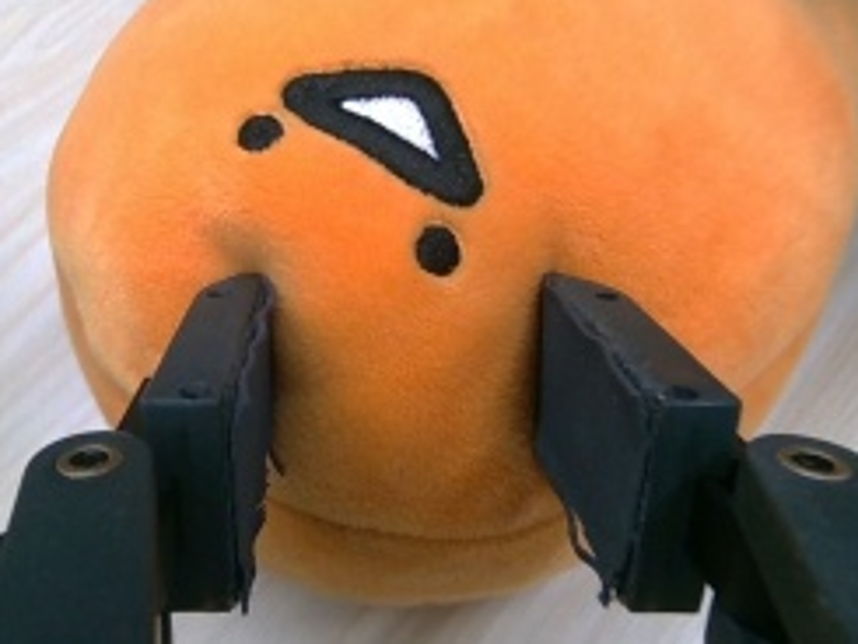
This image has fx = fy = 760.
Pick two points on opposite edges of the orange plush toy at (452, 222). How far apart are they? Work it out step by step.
Real size ≈ 10.0 cm
Opposite edges: (108, 59), (782, 378)
Apparent size = √((782 − 108)² + (378 − 59)²) = 746 px
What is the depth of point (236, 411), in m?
0.07
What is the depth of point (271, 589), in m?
0.15
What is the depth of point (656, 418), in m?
0.07
